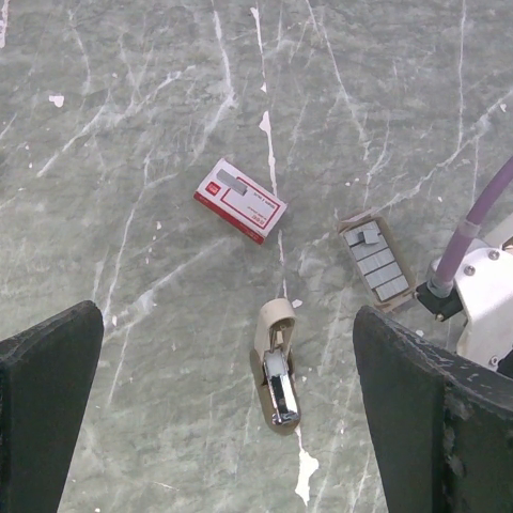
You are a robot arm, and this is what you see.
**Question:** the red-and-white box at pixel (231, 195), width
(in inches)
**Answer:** The width across the red-and-white box at pixel (231, 195) works out to 1.5 inches.

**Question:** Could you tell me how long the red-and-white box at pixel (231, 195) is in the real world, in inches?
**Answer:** From one end to the other, the red-and-white box at pixel (231, 195) is roughly 2.7 inches.

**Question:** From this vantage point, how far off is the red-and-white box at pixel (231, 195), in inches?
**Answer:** From the lens, the red-and-white box at pixel (231, 195) is about 14.8 inches away.

